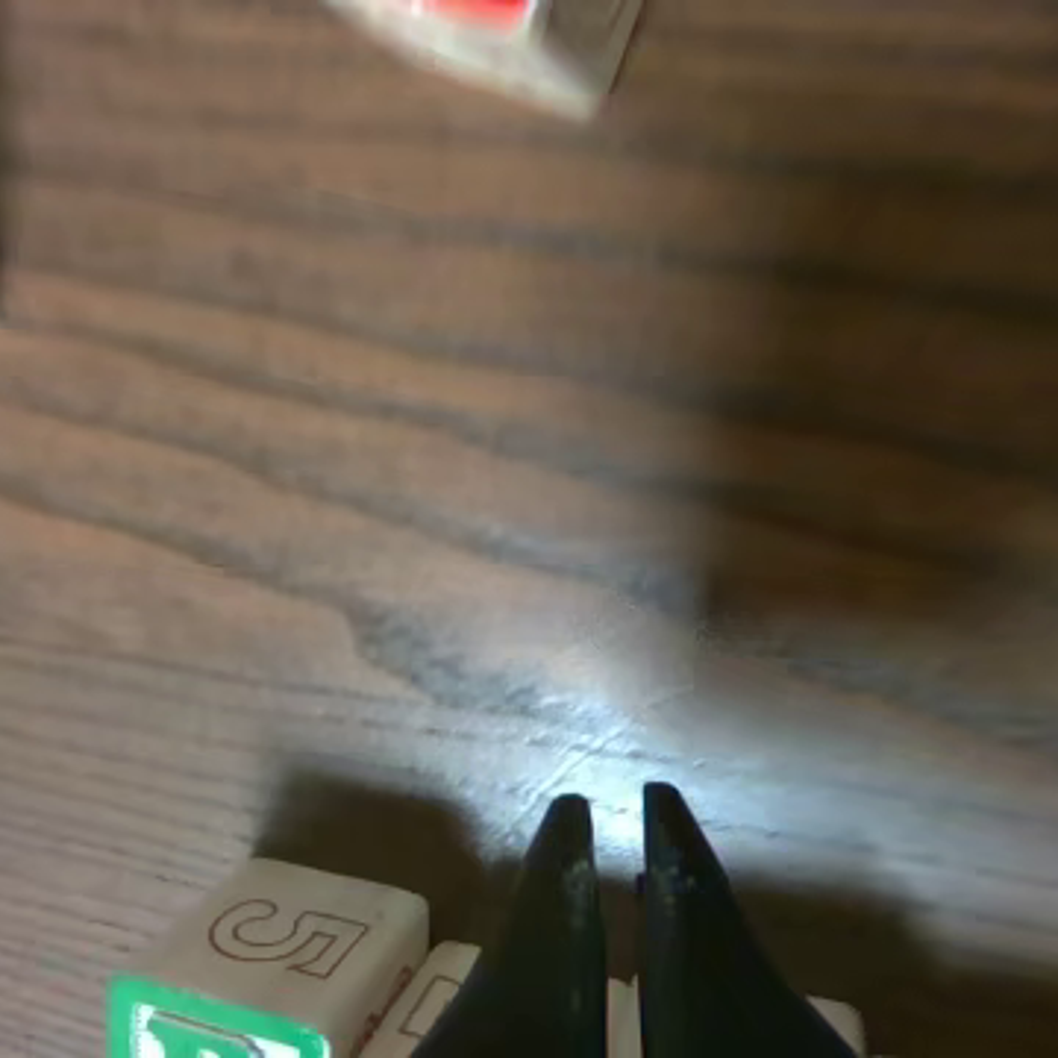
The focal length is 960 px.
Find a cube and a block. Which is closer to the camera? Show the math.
Cube: pixel (536, 48), depth ~ 9.5 cm
Block: pixel (283, 965), depth ~ 11.9 cm
Depths: 9.5 < 11.9
Answer: cube
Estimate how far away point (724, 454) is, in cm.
11.8
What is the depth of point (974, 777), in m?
0.116
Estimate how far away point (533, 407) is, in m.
0.123
